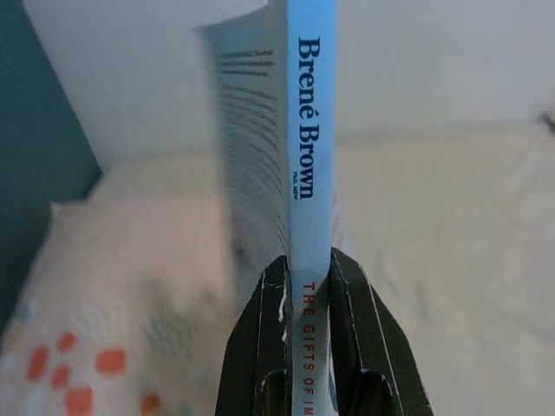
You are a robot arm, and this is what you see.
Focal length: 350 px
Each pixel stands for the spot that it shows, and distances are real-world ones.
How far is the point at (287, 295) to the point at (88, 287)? Approximately 42.2 centimetres.
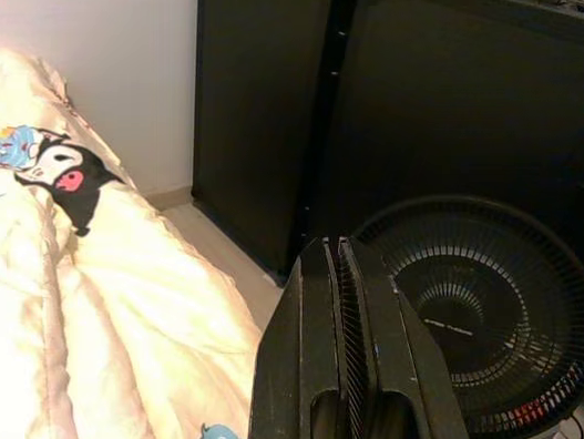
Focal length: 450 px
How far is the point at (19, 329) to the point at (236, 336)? Approximately 20.9 centimetres.
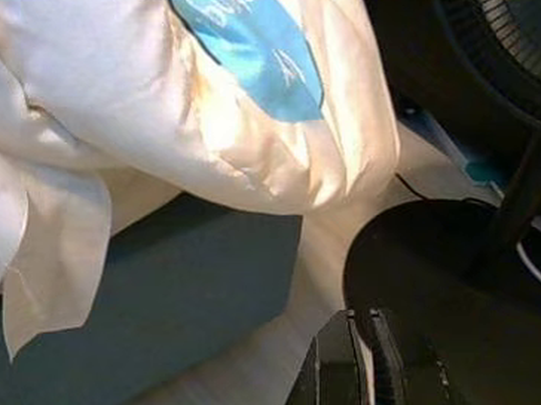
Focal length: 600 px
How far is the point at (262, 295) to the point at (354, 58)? Approximately 30.0 centimetres.
